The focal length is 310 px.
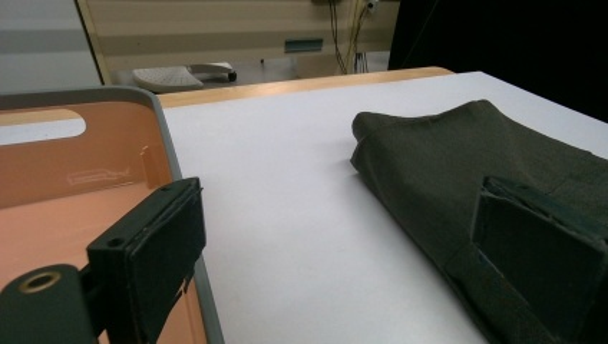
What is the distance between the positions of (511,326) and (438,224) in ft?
0.237

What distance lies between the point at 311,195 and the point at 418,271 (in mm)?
109

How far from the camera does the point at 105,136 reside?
0.246 meters

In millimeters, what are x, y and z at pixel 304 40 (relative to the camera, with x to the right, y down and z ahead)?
(1, -653, 1542)

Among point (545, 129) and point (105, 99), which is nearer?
point (105, 99)

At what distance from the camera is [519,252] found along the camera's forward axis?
0.254 ft

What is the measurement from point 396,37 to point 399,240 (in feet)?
4.672

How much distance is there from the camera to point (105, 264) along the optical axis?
6.0cm

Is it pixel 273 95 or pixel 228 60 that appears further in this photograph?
pixel 228 60

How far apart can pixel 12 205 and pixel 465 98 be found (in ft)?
1.912

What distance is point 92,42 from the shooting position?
3.777 feet

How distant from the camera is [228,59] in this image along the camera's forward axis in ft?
4.696

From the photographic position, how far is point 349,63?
171.9 centimetres

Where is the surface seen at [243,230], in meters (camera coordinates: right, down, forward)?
(-0.049, 0.046, 0.247)

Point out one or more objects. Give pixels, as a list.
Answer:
- garment (459, 156)

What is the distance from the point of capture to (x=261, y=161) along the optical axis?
1.065 ft

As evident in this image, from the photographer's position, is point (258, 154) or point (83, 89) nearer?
point (83, 89)

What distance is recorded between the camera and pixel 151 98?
0.220 metres
